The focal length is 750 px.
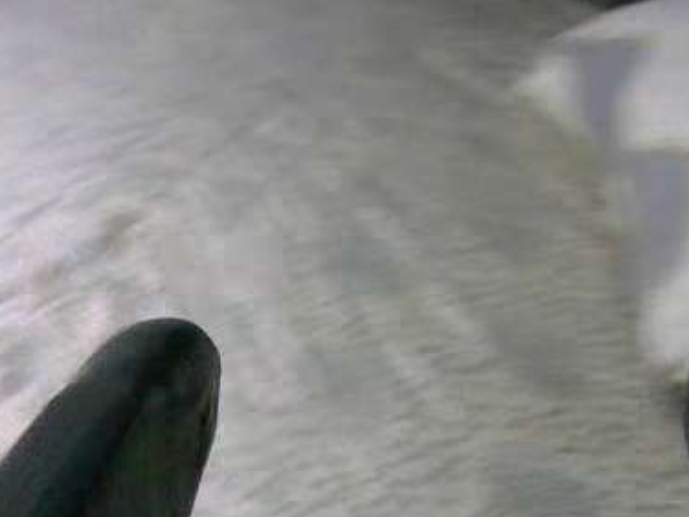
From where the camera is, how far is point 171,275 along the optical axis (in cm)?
68.3

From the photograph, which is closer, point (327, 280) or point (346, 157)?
point (327, 280)

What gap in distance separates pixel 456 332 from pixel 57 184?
481 mm

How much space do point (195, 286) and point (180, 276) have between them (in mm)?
22

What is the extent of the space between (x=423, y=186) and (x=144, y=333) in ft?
2.300

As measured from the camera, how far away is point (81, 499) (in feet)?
0.213

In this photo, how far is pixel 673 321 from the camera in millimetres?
483

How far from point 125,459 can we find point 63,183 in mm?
814

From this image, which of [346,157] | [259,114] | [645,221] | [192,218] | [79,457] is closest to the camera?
[79,457]

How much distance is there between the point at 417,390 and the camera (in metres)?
0.546

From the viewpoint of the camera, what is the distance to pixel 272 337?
60.6 cm

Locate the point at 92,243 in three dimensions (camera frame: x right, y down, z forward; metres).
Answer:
(-0.237, -0.012, 0.733)

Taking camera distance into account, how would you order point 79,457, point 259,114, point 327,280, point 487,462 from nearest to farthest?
point 79,457
point 487,462
point 327,280
point 259,114

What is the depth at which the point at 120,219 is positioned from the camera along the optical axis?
30.14 inches

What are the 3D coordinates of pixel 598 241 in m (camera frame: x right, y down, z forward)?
(0.239, -0.015, 0.685)

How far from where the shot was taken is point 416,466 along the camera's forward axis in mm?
489

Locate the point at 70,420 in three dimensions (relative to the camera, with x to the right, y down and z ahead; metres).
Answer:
(-0.027, 0.016, 0.074)

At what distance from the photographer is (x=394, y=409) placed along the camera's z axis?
0.533 meters

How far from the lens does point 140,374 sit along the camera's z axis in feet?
0.271

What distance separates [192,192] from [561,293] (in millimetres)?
397

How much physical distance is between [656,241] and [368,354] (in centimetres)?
23.5

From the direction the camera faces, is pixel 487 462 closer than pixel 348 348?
Yes

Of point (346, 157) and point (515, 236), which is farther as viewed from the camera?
point (346, 157)
